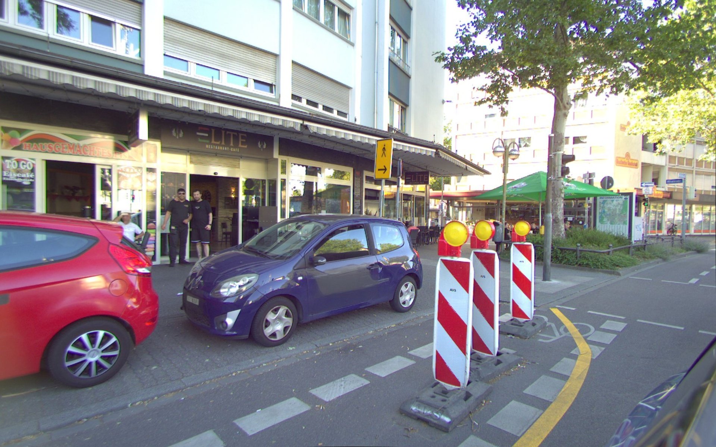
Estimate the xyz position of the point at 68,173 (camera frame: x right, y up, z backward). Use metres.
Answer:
(-9.35, 1.44, -12.17)

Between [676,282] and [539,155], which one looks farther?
[539,155]

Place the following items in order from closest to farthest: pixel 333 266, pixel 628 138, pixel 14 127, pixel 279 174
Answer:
pixel 333 266
pixel 14 127
pixel 279 174
pixel 628 138

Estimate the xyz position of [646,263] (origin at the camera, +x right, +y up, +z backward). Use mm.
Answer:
(8874, -1282, -11186)

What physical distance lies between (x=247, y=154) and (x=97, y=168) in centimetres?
381

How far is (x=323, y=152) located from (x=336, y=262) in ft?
26.3

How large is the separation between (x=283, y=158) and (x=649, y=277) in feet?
32.9

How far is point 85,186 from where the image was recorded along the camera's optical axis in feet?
42.2

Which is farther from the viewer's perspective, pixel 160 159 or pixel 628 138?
pixel 628 138

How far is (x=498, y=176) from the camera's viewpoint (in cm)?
3289

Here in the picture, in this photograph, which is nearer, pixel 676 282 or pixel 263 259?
pixel 263 259

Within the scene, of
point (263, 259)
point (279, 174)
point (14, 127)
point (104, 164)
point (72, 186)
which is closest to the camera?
point (263, 259)

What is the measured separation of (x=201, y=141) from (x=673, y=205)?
45119mm

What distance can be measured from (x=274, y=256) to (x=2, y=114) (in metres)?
6.55

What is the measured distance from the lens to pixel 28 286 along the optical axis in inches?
114

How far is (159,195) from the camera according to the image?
8.76 m

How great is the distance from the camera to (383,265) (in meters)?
5.23

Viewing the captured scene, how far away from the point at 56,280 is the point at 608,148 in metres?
34.7

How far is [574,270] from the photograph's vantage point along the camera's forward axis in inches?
395

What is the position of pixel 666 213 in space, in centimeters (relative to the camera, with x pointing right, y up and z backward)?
(2803, 47, -3309)

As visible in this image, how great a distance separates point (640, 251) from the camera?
40.8 feet

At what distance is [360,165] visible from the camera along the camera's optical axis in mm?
14174

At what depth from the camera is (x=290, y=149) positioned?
36.6ft
